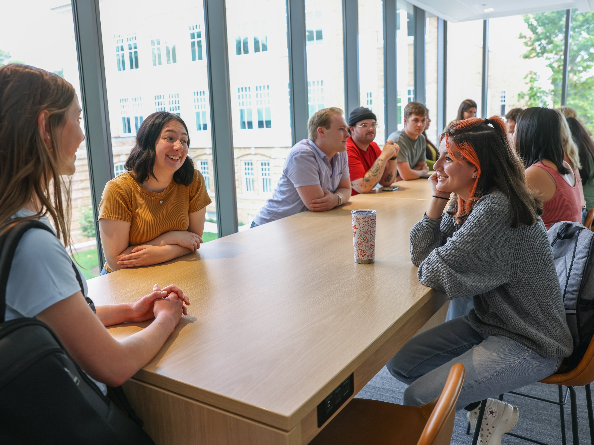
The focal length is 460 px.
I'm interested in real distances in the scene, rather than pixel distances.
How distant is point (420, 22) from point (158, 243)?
6319 millimetres

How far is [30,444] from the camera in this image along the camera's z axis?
28.7 inches

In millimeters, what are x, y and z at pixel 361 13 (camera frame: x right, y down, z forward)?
(726, -2347, 5209)

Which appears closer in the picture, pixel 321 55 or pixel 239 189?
pixel 239 189

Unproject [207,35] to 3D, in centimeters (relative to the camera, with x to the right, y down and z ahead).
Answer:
(-65, -136, 336)

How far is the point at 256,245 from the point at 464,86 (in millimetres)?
7272

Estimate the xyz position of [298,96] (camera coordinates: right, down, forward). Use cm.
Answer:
(1, -115, 422)

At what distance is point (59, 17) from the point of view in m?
2.43

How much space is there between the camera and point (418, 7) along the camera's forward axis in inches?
264

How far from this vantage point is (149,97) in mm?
3052

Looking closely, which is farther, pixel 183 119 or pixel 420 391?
pixel 183 119

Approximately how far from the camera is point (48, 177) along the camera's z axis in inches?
34.9

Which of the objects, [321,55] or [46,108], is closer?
[46,108]

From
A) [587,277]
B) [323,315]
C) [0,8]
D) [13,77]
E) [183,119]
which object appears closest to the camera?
[13,77]

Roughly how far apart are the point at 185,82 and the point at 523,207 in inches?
104

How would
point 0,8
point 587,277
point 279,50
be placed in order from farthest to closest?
point 279,50
point 0,8
point 587,277

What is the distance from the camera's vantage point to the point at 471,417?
167 centimetres

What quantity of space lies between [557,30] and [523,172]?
7432 mm

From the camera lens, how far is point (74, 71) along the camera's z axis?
2546 millimetres

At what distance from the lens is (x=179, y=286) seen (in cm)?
143

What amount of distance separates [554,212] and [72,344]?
2120mm

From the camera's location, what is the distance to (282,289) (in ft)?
4.52

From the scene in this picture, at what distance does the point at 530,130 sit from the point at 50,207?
6.83ft
